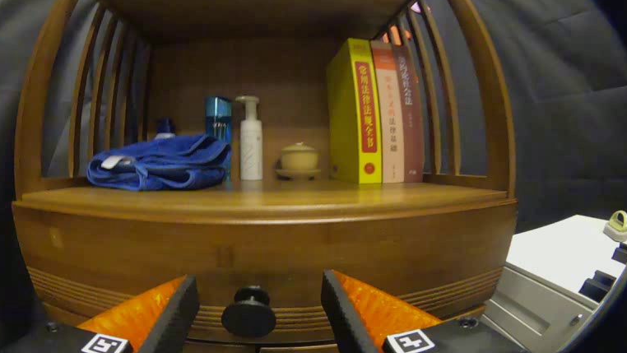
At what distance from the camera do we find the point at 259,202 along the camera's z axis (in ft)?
0.81

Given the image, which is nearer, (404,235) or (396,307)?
(396,307)

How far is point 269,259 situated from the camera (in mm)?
216

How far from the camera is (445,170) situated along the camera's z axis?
415 millimetres

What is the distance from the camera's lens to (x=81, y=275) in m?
0.18

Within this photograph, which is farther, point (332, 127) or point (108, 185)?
point (332, 127)

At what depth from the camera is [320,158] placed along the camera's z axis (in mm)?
623

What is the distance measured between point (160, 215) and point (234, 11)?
0.50 m

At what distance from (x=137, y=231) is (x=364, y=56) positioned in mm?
463

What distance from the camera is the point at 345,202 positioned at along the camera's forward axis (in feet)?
0.80

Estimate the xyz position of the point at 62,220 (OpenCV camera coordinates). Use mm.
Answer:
(-241, 52, 175)

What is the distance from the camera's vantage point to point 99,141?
1.174 feet

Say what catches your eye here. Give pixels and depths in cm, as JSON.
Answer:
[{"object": "small lidded ceramic cup", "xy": [299, 160], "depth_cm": 54.0}, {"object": "blue bottle", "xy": [218, 116], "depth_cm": 51.6}, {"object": "round black knob", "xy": [248, 312], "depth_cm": 15.6}, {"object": "white pump bottle", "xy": [250, 140], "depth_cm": 54.8}, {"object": "closed drawer", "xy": [123, 253], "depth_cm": 19.0}, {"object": "wooden cabinet", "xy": [37, 113], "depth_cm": 19.1}]

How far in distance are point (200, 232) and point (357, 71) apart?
1.287ft

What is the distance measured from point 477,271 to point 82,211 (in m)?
0.43

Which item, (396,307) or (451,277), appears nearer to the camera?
(396,307)

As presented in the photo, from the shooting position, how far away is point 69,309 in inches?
6.56

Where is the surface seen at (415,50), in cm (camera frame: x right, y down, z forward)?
(21.1, -27.2, 44.4)
